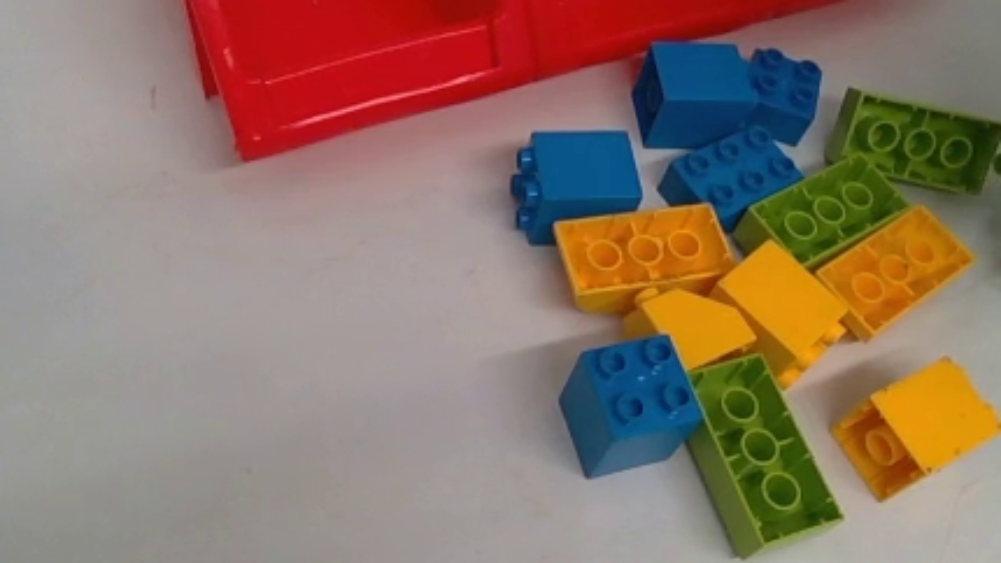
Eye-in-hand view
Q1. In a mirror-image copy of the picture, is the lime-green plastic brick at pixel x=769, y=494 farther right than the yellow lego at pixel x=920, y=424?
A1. Yes.

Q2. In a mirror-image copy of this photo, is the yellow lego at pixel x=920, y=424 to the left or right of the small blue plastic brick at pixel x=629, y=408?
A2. Left.

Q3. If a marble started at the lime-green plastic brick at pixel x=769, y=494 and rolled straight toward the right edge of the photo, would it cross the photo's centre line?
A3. No.

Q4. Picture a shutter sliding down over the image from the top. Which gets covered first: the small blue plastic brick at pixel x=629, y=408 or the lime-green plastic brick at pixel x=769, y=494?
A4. The small blue plastic brick.

